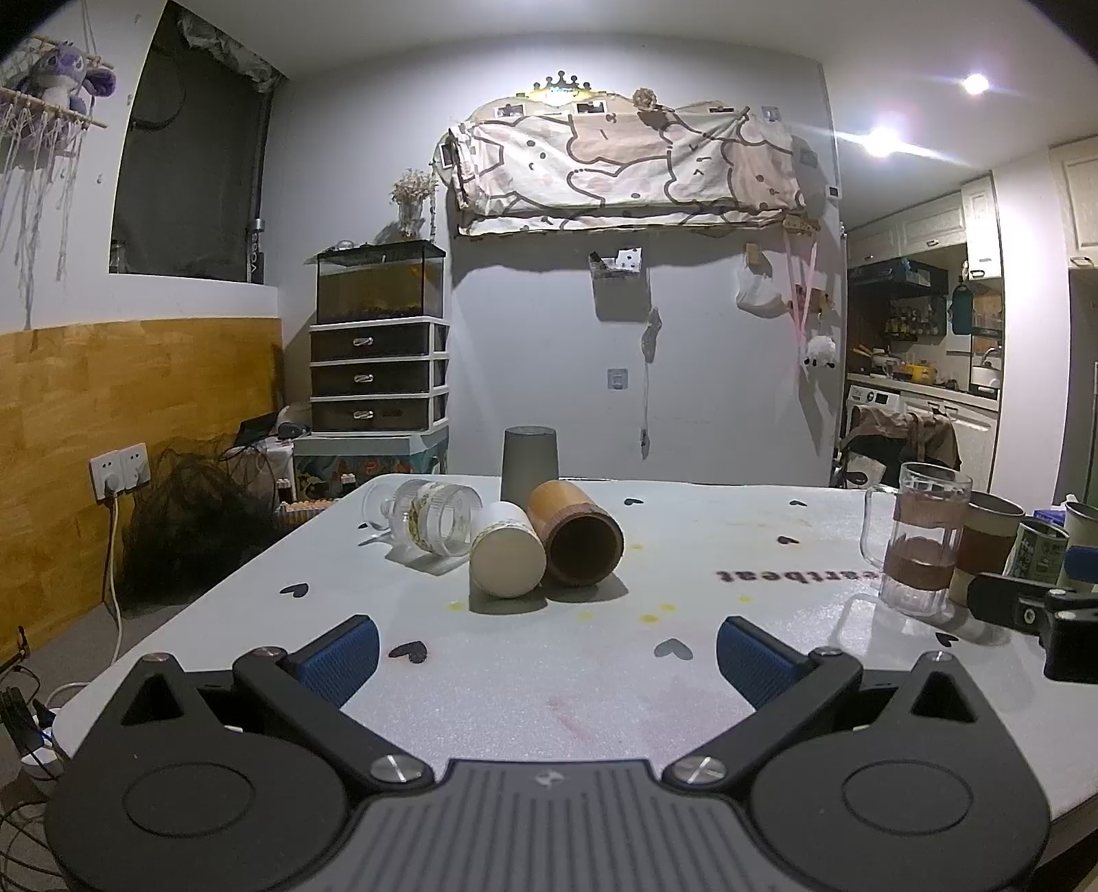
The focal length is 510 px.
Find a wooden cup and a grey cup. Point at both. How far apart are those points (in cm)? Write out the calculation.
Wooden cup: pixel (575, 532), depth ≈ 47.4 cm
Grey cup: pixel (529, 455), depth ≈ 56.6 cm
Difference in the image plane ≈ 9.2 cm
Depth difference = 56.6 - 47.4 = 9.2 cm
Straight-line distance = sqrt(difference in the image plane^2 + depth difference^2) = sqrt(9.2^2 + 9.2^2) = 13.0 cm
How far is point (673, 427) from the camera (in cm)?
133.5
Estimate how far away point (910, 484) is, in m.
0.362
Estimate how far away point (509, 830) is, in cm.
5.0
